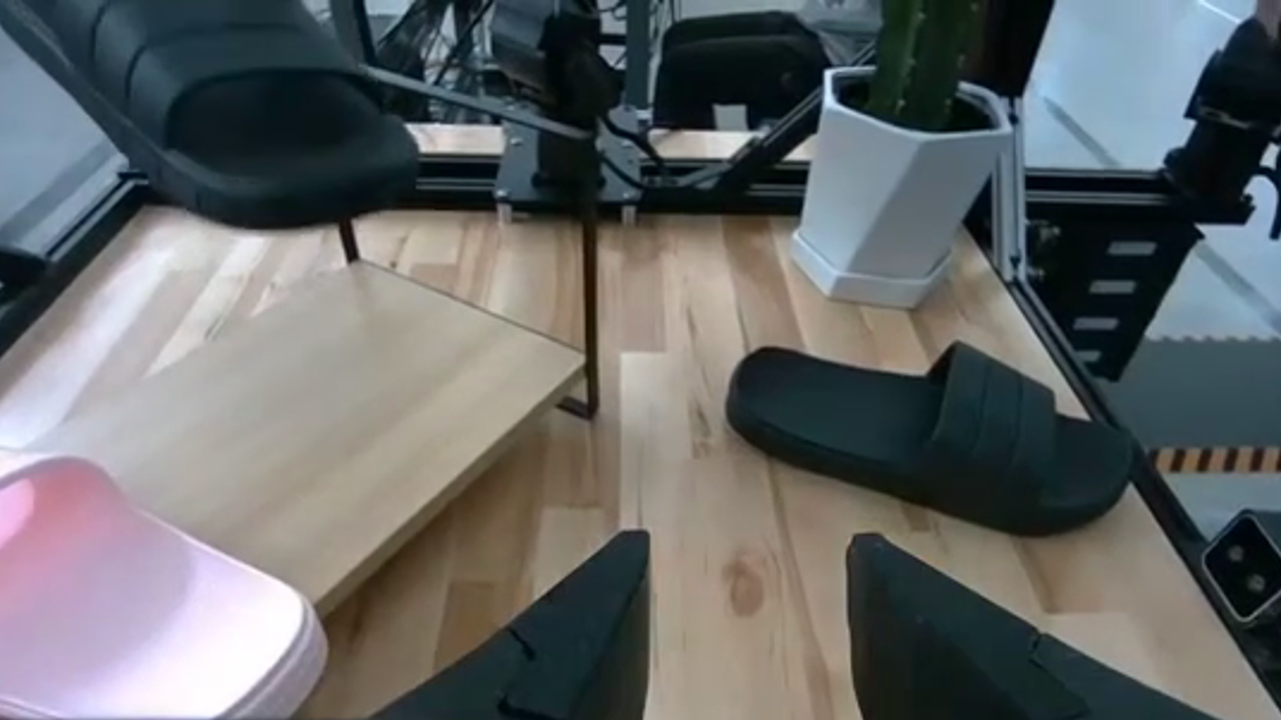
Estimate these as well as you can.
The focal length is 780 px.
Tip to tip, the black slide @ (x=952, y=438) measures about twenty-four centimetres.
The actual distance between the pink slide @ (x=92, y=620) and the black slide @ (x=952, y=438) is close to forty centimetres.
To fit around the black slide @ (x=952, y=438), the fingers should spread ten centimetres.
